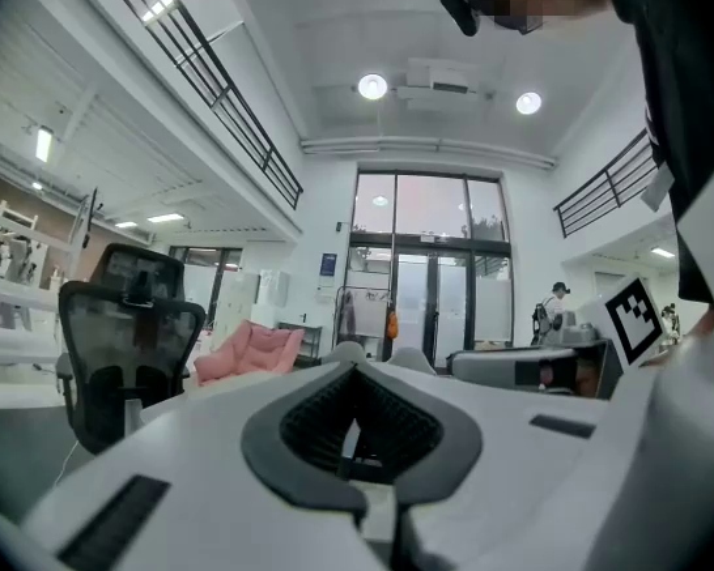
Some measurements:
> Okay, pixel (x=246, y=213) versus pixel (x=429, y=128): which one's closer to the camera?
pixel (x=246, y=213)
> Compute the depth of pixel (x=253, y=106) in camera coordinates. Report lengths in m.
2.2
> How distant is pixel (x=256, y=101) from pixel (x=386, y=146)? Report lengths in m.
2.8
> Looking at this photo, is pixel (x=365, y=88) farther from the camera than pixel (x=386, y=146)?
No
> Which sits in front relative to the camera, pixel (x=256, y=101) or pixel (x=179, y=207)?
pixel (x=256, y=101)
